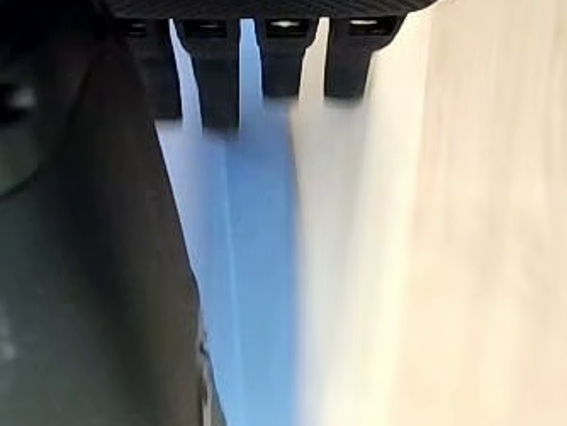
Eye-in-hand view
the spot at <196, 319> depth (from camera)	0.092 m
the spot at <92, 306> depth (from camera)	0.061 m
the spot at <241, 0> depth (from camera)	0.073 m
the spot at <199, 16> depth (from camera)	0.082 m
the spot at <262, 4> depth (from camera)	0.076 m
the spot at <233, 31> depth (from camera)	0.109 m
